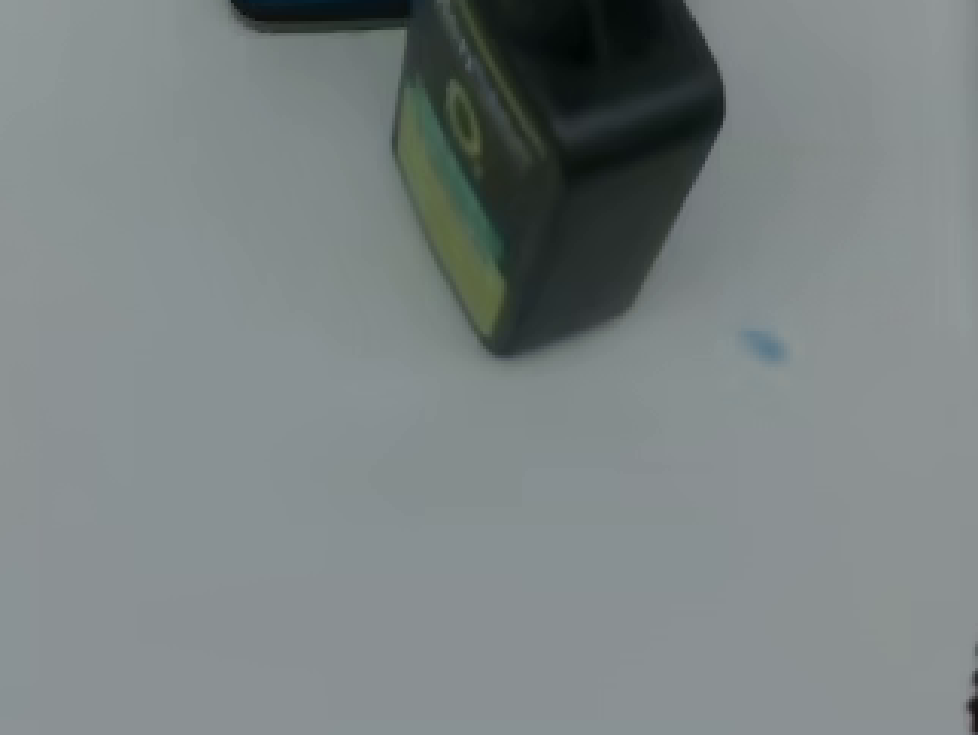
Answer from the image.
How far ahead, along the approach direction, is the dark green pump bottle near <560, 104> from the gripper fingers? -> approximately 19.3 cm
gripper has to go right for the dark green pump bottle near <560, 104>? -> yes
